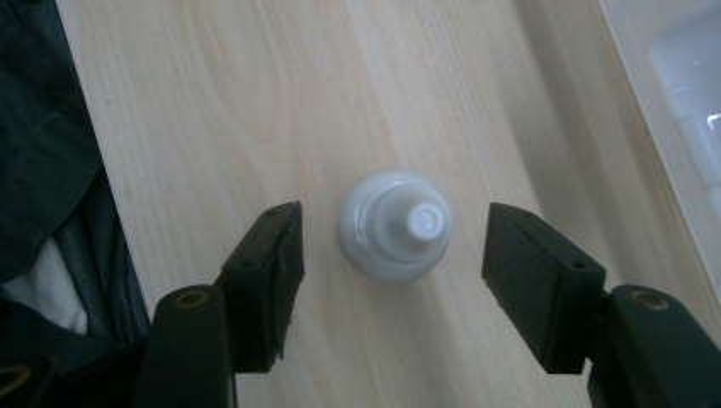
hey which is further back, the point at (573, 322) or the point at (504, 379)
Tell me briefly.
The point at (504, 379) is deeper.
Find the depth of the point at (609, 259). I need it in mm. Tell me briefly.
Estimated at 149 millimetres.
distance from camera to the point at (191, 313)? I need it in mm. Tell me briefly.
Approximately 62 millimetres.
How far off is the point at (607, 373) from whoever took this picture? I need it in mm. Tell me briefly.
65 millimetres.
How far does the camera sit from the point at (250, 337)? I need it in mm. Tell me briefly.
That's 71 millimetres.
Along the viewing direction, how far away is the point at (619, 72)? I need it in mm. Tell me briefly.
It's about 153 millimetres away.
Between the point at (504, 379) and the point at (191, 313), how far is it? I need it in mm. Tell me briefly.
Roughly 128 millimetres.
